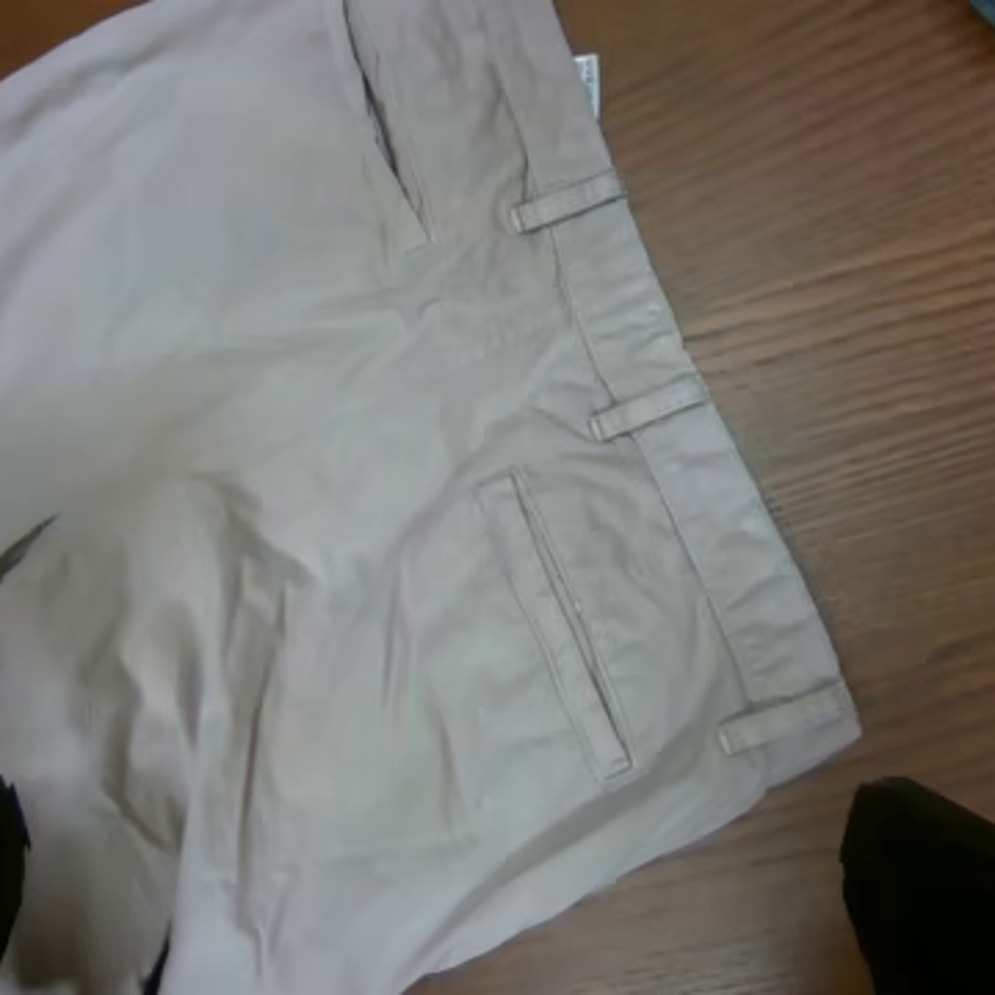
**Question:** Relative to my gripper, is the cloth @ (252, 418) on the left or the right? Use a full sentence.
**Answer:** With respect to the fingers, the cloth @ (252, 418) is located on the left.

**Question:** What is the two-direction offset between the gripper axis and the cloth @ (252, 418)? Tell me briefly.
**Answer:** Go 9.6 cm left and 8.8 cm down.

